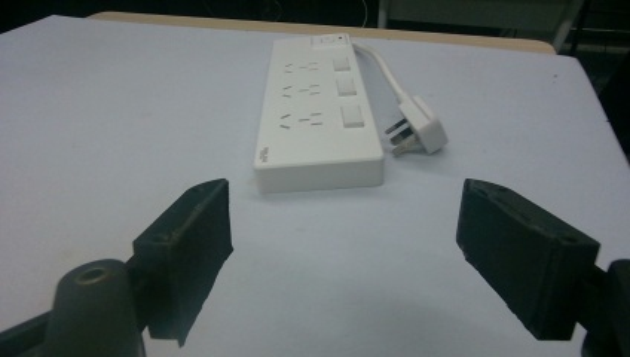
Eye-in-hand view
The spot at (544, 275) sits 6.7 centimeters from the camera.
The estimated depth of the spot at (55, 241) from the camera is 20.6 centimeters.
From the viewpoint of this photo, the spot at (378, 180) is 21.9 centimeters away.
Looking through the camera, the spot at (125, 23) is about 52.9 centimeters away.
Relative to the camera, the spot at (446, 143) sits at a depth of 25.1 centimeters.
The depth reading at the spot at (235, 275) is 18.0 centimeters.
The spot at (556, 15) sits 137.7 centimeters from the camera.
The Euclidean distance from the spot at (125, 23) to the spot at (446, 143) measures 55.0 centimeters.
